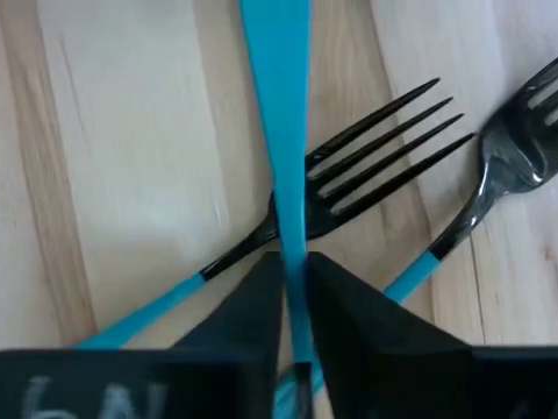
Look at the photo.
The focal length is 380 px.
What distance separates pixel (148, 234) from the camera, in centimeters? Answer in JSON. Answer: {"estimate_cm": 10.6}
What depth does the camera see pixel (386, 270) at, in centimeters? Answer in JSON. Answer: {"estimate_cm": 11.0}
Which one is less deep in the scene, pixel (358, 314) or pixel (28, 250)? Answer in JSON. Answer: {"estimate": "pixel (358, 314)"}
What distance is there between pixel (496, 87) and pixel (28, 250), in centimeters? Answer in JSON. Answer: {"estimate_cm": 14.3}
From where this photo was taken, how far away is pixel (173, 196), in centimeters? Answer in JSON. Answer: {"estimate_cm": 10.6}
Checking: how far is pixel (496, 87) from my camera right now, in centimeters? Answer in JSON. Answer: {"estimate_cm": 11.3}
